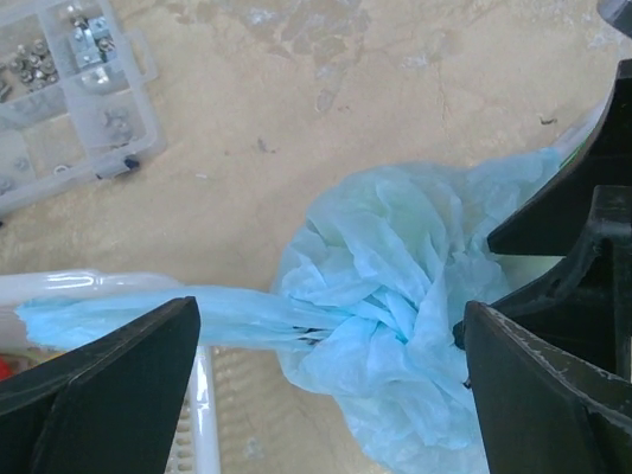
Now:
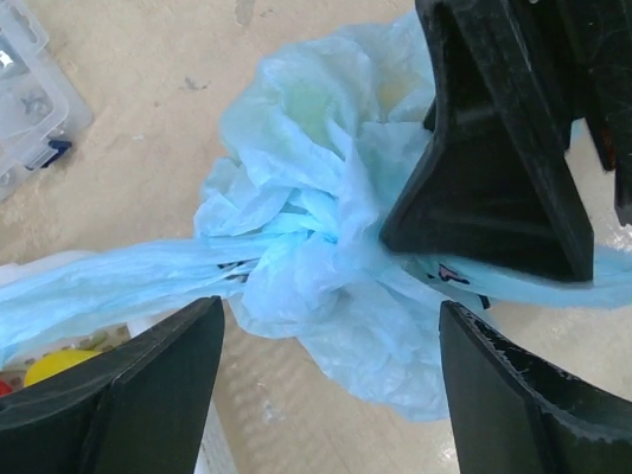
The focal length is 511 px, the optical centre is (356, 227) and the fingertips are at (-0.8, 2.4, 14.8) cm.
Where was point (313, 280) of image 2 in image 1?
[384, 371]
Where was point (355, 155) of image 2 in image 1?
[442, 279]
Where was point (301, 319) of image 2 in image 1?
[357, 393]
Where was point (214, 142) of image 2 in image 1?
[268, 201]
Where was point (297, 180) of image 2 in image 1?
[393, 283]
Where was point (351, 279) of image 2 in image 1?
[415, 378]
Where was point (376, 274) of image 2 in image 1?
[434, 378]
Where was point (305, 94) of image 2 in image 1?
[406, 215]
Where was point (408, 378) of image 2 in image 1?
[420, 453]
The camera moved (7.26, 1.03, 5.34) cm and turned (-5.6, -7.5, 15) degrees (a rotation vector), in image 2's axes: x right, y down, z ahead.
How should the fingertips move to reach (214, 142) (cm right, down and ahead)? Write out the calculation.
Match in image 1: (268, 201)
Lens distortion: small
Corrected for the turn = (268, 201) rotated by (5.6, 7.5, -15) degrees = (324, 167)
Shift in x = 324 - 214 = 110 px
Pixels from centre = 324 - 356 = -32 px
Depth = (focal length * move right - pixels from centre * move ahead) / shift = (511 * 7.26 - (-32) * 5.34) / 110 = (3709.86 - (-170.88)) / 110 = 3880.74 / 110 = 35.3 cm
Right of the camera = (x - centre x) * depth / focal length = (214 - 356) * 35.3 / 511 = -9.8 cm
Down from the camera = (y - centre y) * depth / focal length = (142 - 227) * 35.3 / 511 = -5.9 cm
From the fingertips = (right, down, depth) - fingertips = (-9.8, -5.9, 35.3) - (-0.8, 2.4, 14.8) = (-9.0, -8.3, 20.5) cm
Between the fingers? no
